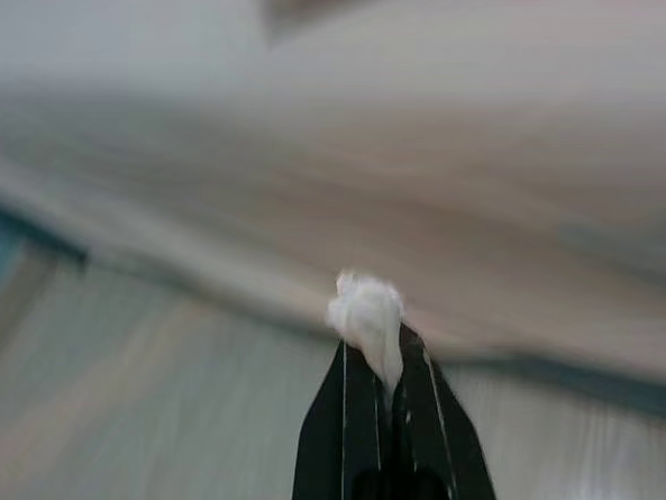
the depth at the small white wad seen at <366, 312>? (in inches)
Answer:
3.6 in
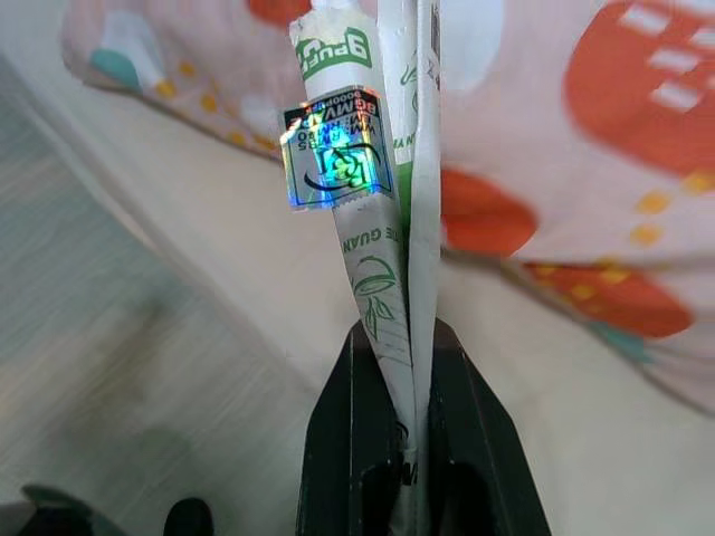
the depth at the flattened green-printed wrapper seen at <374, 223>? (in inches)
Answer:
2.9 in
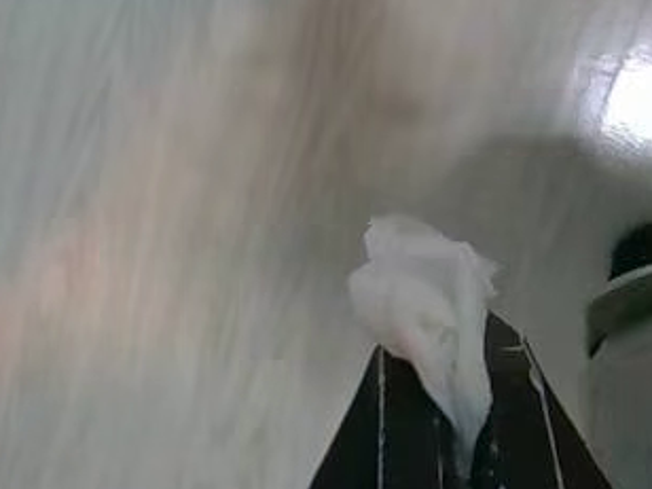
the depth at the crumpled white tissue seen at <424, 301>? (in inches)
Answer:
3.5 in
